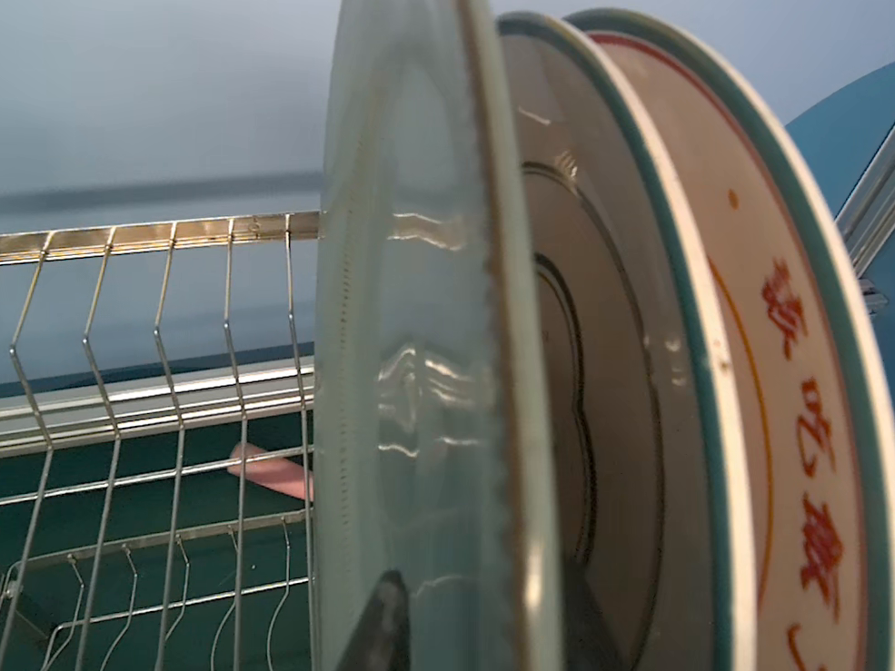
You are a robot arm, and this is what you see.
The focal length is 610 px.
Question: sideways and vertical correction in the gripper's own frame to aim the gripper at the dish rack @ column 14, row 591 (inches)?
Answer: The gripper should go 10.7 inches to the left and 10.3 inches down.

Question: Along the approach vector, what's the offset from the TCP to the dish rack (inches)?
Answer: Roughly 7.5 inches ahead of the tips.

